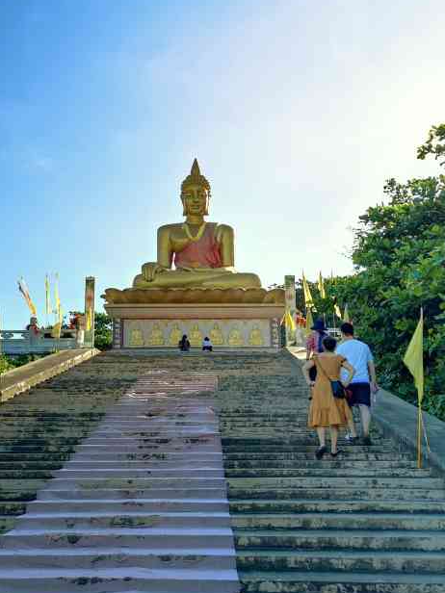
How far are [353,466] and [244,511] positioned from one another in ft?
5.04

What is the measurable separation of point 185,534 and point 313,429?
328 centimetres

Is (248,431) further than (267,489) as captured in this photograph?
Yes

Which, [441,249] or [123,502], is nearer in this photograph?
[123,502]

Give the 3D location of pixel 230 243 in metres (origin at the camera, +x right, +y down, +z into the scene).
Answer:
(0.24, -1.60, 20.66)

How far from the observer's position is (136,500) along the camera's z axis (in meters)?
5.74

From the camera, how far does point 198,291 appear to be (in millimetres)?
18184

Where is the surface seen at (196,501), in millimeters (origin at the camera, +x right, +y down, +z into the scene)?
(-215, 1707, 5693)

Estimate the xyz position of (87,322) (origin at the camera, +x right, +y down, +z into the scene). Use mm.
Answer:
(-4175, 792, 20905)

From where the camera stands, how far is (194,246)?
20.6m

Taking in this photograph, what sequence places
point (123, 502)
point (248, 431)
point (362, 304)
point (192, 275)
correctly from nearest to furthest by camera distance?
1. point (123, 502)
2. point (248, 431)
3. point (362, 304)
4. point (192, 275)

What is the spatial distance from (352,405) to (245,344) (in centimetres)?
1075

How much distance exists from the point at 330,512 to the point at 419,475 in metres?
1.29

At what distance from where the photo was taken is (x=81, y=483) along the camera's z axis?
611 cm

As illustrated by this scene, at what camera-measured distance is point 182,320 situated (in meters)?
18.2

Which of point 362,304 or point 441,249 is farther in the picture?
point 362,304

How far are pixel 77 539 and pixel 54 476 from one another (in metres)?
1.53

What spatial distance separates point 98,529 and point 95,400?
4.97 m

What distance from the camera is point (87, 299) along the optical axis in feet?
71.7

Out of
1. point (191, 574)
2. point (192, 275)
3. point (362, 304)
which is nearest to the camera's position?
point (191, 574)

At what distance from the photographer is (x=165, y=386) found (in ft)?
37.0

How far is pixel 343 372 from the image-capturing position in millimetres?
7561

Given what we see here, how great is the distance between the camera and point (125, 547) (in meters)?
4.99
